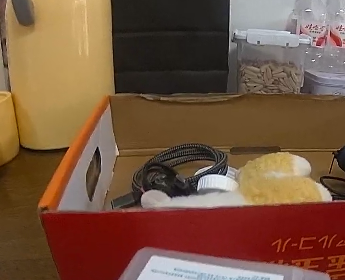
Looking at this photo, is the black paper bag at x=167, y=1 or the fluffy yellow toy at x=281, y=183 farther from where the picture was taken? the black paper bag
dist the black paper bag at x=167, y=1 to the fluffy yellow toy at x=281, y=183 (m)? 0.40 m
what depth is the spot at x=154, y=263 at
(Unit: m) 0.14 m
